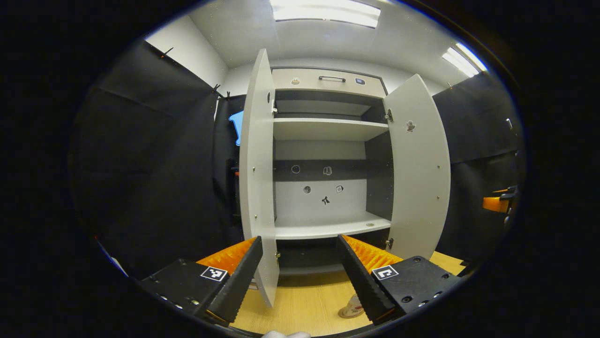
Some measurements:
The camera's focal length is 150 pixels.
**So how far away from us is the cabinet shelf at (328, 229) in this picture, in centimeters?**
51.3

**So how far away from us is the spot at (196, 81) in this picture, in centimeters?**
61.3

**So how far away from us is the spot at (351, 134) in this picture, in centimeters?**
61.3

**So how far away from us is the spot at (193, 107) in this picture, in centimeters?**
67.0

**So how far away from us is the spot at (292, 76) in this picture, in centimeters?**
46.1

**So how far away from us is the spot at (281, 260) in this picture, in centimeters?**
55.4

